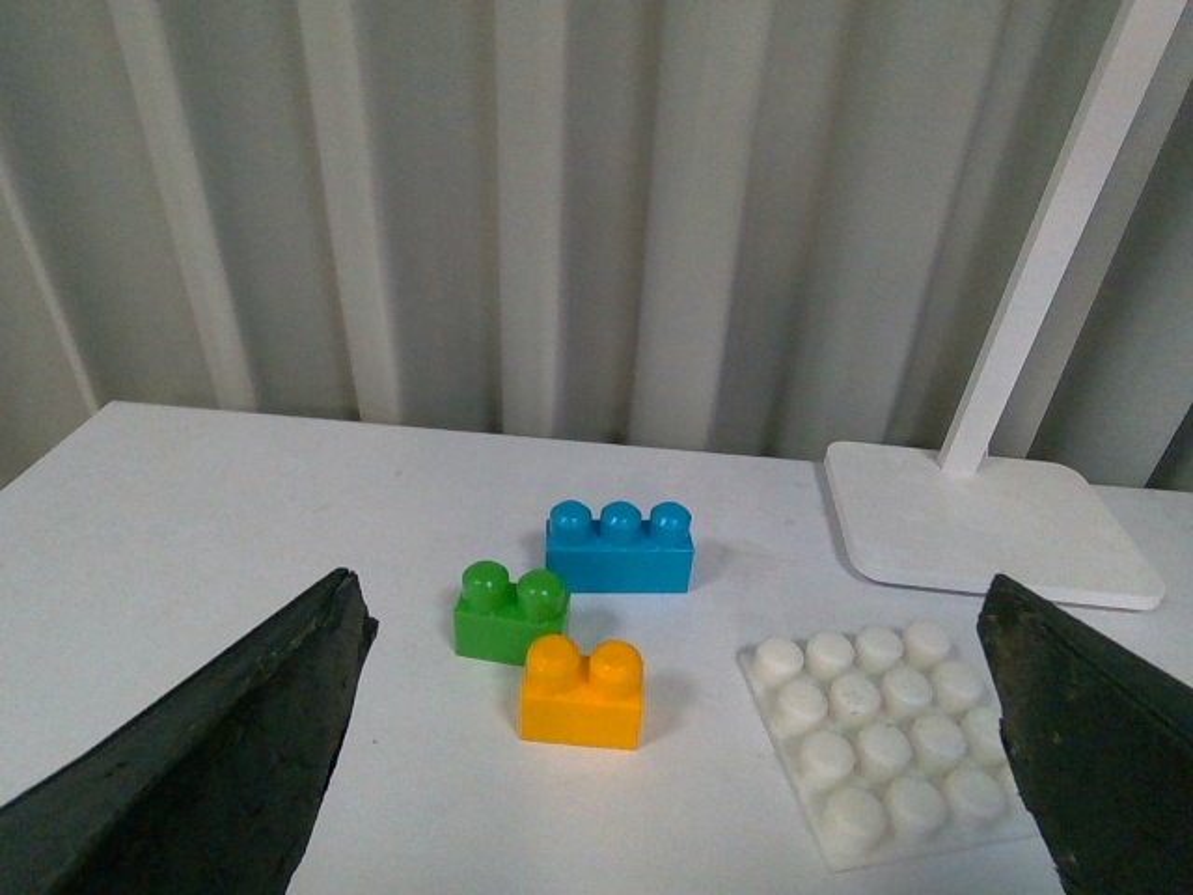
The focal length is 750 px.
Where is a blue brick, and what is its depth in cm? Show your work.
Position in the image: (619, 550)
Edge pixels: (547, 546), (692, 546)
Size in pixels = 692 − 547 = 145 px
True size ≈ 9.6 cm
Depth = focal length × true size ÷ size in pixels = 750 × 9.6 ÷ 145 = 49.7 cm
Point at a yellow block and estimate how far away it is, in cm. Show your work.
Position in the image: (582, 700)
Edge pixels: (522, 685), (644, 698)
Size in pixels = √((644 − 522)² + (698 − 685)²) = 123 px
True size ≈ 6.4 cm
Depth = focal length × true size ÷ size in pixels = 750 × 6.4 ÷ 123 = 39.0 cm
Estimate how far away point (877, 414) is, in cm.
66.2
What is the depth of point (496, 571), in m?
0.429
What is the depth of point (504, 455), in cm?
66.1
